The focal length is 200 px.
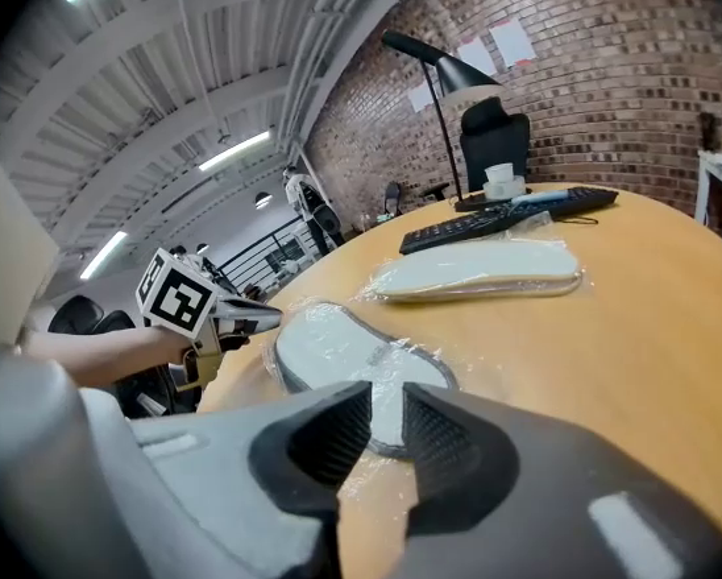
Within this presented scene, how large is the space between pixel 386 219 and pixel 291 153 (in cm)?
377.8

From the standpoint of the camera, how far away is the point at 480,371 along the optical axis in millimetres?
142

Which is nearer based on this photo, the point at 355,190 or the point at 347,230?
the point at 355,190

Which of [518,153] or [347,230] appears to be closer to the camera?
[518,153]

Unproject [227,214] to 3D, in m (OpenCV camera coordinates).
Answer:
(-3.228, -1.751, 4.191)

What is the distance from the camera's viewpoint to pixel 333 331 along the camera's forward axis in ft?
0.744

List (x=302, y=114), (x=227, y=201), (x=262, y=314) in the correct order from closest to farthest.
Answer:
(x=262, y=314) < (x=302, y=114) < (x=227, y=201)

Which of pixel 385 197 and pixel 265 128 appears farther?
pixel 265 128

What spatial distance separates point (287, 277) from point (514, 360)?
4.282 metres

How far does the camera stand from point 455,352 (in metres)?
0.170

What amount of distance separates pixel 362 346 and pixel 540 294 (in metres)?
0.194

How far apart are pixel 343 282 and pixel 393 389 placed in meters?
0.313

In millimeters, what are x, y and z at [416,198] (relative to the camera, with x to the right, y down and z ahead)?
(661, -1105, 2203)

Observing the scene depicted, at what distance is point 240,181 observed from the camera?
4.200 metres

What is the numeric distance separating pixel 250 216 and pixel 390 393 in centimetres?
540.5

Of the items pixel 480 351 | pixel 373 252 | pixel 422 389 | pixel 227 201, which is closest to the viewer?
pixel 422 389

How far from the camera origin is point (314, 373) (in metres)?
0.191

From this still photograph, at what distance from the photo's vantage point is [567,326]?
12.1cm

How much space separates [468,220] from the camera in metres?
0.329

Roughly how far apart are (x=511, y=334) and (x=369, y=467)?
166mm

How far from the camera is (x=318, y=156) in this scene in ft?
12.020

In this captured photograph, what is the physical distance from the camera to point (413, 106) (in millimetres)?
1415

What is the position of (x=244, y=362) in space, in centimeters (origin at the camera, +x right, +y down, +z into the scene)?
(-23.4, 14.3, 36.2)
